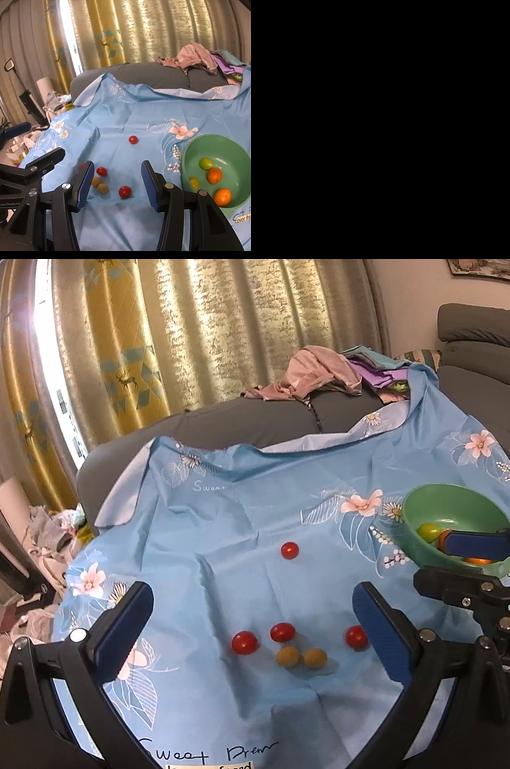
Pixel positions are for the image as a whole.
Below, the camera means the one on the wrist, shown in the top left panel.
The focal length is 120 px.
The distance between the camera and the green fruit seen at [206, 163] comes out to 24.1 cm.
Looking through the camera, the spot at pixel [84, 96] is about 70.3 cm away.
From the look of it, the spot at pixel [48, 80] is 97.9 cm from the camera.
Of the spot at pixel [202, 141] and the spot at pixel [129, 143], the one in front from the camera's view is the spot at pixel [202, 141].
